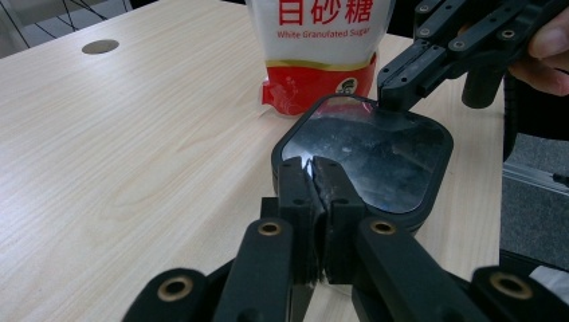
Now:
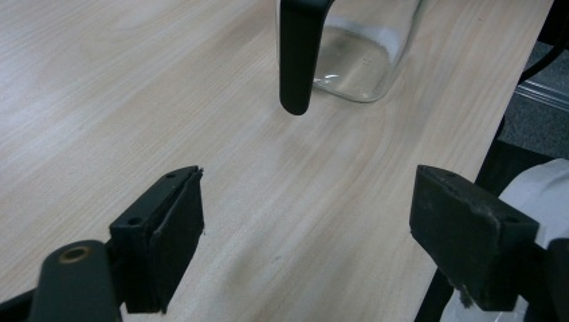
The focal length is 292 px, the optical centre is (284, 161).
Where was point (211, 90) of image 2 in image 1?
hidden
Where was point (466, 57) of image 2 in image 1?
[449, 214]
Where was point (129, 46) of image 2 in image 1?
[135, 224]
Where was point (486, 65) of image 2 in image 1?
[468, 222]
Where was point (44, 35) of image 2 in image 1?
[46, 216]
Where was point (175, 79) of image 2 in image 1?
[185, 264]
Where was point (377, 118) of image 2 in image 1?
hidden
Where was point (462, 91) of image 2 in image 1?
[455, 255]
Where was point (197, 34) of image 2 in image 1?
[203, 205]
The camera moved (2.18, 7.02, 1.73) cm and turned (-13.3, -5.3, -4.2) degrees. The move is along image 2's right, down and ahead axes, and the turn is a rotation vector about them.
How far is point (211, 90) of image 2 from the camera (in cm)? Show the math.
Same point in image 1: hidden, so can't triangulate
Depth ≈ 18.3 cm
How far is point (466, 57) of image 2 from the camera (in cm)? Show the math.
Same point in image 1: (449, 214)
Lens distortion: small
With the camera's turn undone = (449, 214) rotated by (13.3, 5.3, 4.2) degrees = (481, 160)
Shift in y = 160 - 57 = 103 px
Pixels from centre = 160 - 161 = -1 px
Depth = (focal length × move down - pixels from centre × move ahead) / shift = (292 × 7.02 - (-1) × 1.73) / 103 = (2049.84 - (-1.73)) / 103 = 2051.57 / 103 = 19.9 cm
